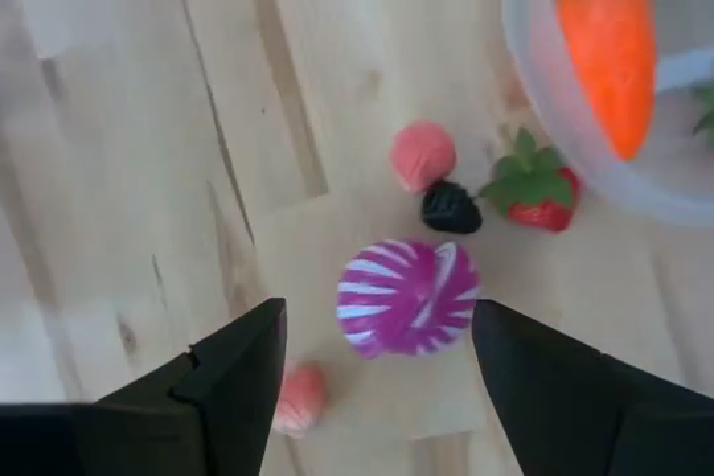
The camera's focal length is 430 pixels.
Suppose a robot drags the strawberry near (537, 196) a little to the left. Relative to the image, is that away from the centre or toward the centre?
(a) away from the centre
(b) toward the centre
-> b
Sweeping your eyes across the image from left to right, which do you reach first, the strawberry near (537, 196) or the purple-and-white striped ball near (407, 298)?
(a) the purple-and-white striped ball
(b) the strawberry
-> a
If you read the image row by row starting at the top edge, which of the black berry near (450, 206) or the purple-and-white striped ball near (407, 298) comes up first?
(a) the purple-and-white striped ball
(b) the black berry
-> b
